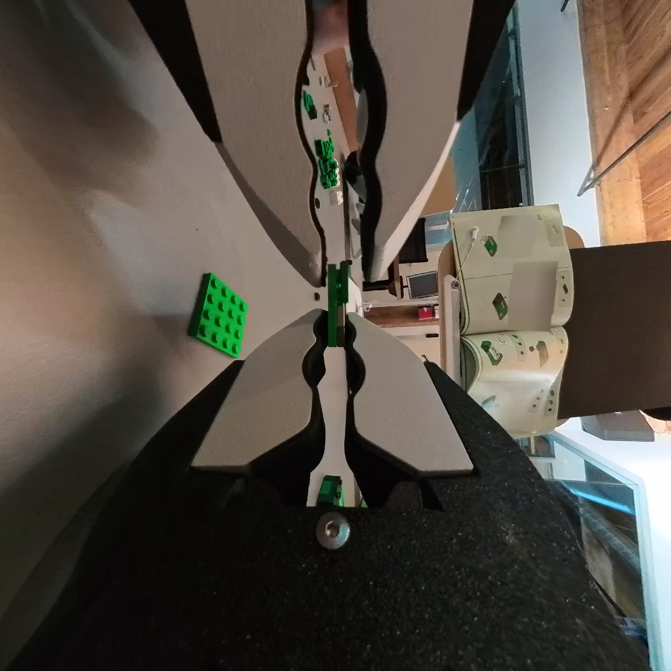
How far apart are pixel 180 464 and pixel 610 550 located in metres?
5.18

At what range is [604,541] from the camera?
3.36 meters

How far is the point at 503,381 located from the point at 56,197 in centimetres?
48.8

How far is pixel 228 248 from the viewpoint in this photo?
15.0cm

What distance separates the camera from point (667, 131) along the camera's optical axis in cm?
284.8

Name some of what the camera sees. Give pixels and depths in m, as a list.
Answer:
- thin green plate assembly [336,290]: 0.109 m

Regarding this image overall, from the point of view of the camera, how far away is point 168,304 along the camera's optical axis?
109mm

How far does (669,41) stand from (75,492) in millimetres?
5211

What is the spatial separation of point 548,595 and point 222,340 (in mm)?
130

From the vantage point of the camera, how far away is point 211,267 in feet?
0.45

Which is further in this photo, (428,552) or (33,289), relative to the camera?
(33,289)

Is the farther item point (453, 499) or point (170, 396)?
point (170, 396)

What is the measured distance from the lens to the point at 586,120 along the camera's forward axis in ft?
11.10

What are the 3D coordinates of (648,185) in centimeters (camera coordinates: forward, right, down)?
(308.7, 343.2, -165.0)

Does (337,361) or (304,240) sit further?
(337,361)

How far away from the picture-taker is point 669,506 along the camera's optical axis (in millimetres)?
2037

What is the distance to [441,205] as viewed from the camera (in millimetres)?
1778

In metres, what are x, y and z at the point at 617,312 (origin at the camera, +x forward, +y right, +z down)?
(0.461, 0.461, -0.038)
